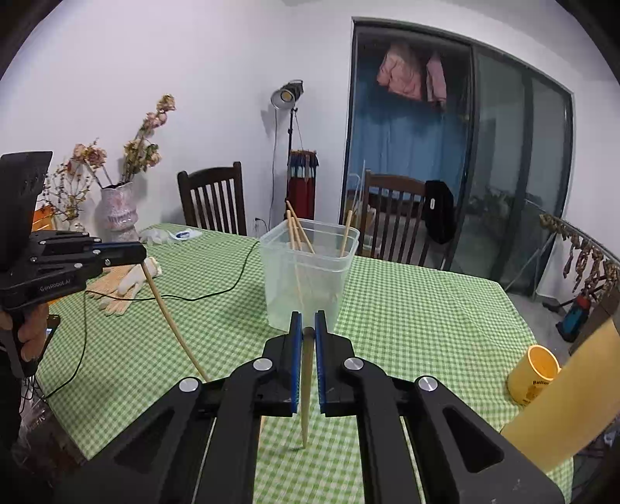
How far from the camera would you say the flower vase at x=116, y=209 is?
roughly 0.577 m
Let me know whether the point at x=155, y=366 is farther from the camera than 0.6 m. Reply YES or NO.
NO
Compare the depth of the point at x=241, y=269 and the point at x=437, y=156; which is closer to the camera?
the point at x=241, y=269
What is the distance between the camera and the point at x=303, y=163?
roughly 1.673 m
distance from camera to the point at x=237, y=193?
roughly 1.177 m
